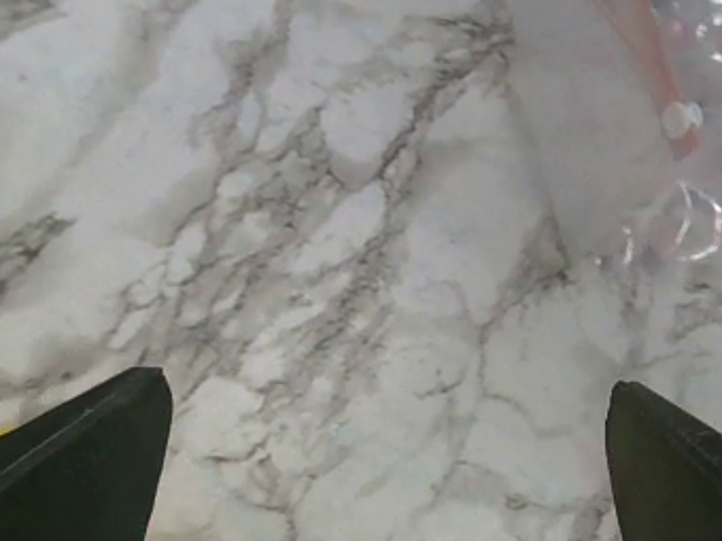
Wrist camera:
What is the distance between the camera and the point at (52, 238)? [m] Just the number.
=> 0.405
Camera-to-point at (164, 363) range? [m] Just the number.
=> 0.397
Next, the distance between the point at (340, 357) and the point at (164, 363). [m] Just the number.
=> 0.087
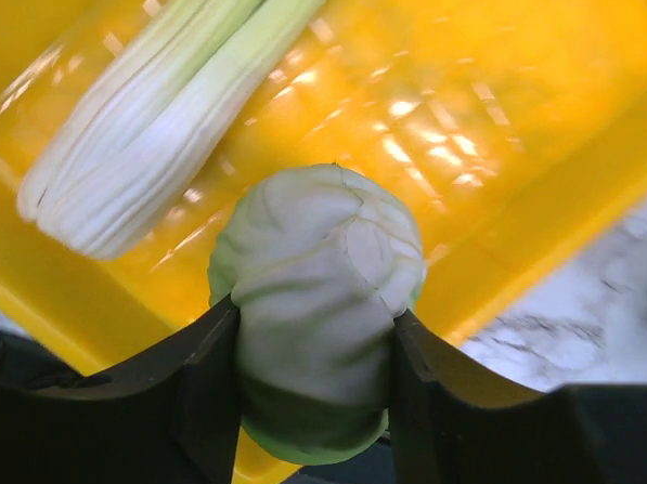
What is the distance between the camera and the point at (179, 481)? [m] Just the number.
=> 0.077
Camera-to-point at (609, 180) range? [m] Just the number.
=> 0.214
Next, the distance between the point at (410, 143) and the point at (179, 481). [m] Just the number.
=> 0.207
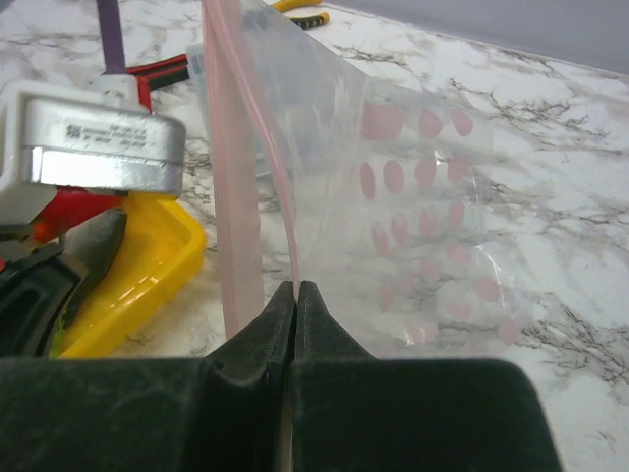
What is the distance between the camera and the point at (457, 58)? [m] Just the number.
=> 0.532
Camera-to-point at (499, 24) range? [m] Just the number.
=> 0.533
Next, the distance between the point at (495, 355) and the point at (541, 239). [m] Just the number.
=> 0.138
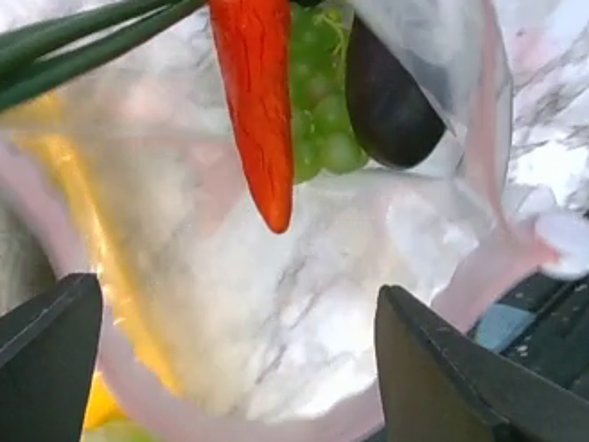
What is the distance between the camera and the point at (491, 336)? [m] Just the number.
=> 0.451
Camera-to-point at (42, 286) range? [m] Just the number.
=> 0.421
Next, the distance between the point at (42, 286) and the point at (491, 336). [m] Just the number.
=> 0.281
